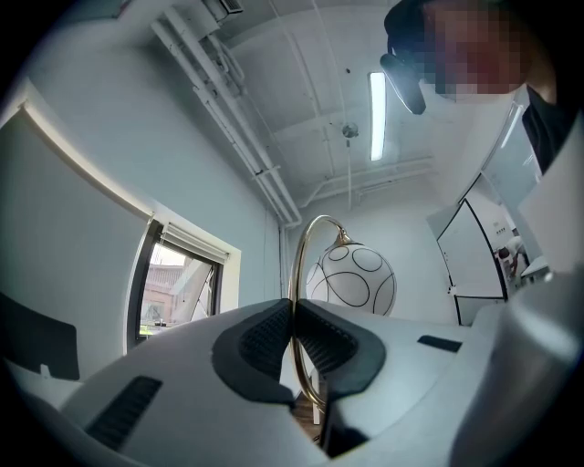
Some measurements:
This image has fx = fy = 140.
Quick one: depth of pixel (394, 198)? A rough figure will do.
244 cm, roughly.
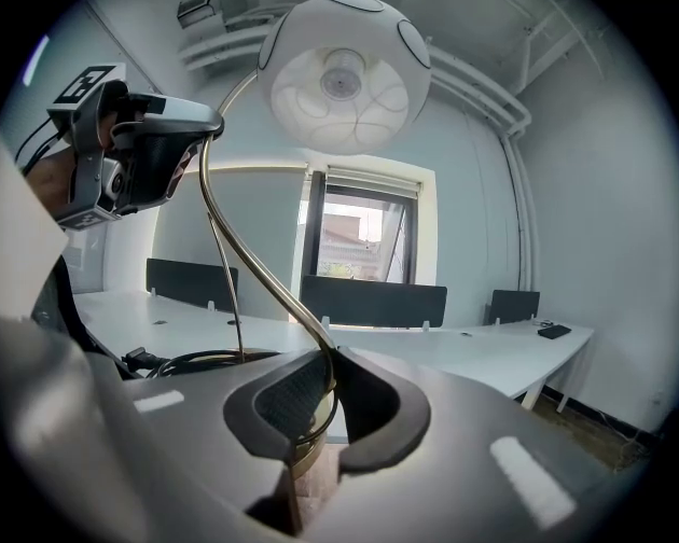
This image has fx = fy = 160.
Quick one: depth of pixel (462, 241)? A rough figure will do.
91 cm, roughly.
